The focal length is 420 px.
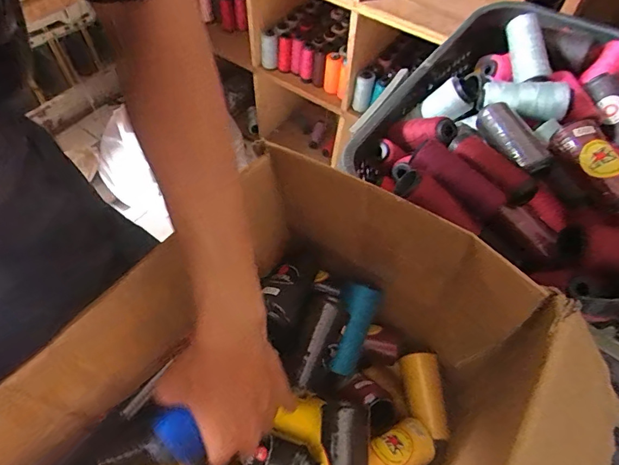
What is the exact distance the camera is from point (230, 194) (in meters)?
0.285

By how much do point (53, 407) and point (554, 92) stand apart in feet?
2.104

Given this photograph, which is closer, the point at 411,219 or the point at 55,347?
the point at 55,347

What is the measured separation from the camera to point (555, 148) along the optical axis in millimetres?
495

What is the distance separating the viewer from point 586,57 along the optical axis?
23.61 inches

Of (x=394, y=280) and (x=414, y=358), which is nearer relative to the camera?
(x=394, y=280)

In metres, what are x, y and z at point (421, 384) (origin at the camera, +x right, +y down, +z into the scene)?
(0.141, 0.191, 0.531)

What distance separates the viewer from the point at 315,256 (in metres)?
0.544

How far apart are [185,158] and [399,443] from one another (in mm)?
380

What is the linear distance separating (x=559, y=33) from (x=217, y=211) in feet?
2.072

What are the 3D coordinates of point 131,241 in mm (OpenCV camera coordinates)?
(-226, 11, 534)

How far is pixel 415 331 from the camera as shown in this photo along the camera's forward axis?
1.718 feet

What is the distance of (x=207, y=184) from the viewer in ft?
0.932

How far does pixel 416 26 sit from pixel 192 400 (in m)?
0.946

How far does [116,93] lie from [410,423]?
1.374 meters

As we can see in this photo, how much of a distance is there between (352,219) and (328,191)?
0.129 feet

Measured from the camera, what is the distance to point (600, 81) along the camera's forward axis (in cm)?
60.3

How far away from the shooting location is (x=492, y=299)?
36.4cm

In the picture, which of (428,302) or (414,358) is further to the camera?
(414,358)

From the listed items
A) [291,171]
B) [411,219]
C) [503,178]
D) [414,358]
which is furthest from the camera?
[414,358]

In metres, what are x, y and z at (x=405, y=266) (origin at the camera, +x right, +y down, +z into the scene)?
(0.099, 0.035, 0.436)

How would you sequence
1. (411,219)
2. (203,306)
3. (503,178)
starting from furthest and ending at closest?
(503,178) → (411,219) → (203,306)

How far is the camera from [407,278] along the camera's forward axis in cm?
44.6
